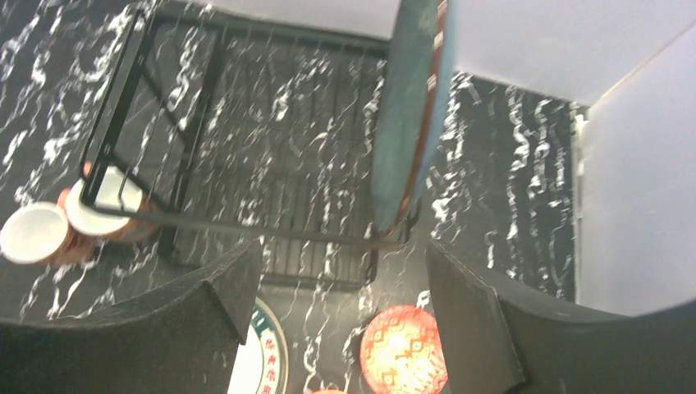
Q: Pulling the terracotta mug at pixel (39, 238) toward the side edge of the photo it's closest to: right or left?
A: left
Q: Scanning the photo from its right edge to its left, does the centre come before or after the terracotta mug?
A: before
